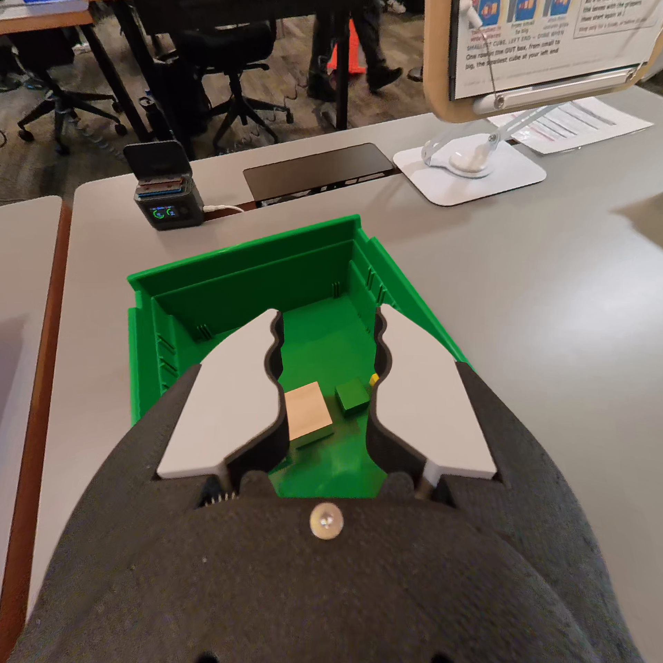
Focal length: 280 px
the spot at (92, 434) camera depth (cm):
26
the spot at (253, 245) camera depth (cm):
25
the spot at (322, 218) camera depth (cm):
42
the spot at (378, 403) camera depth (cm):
8
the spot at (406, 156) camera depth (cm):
50
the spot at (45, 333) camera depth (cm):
33
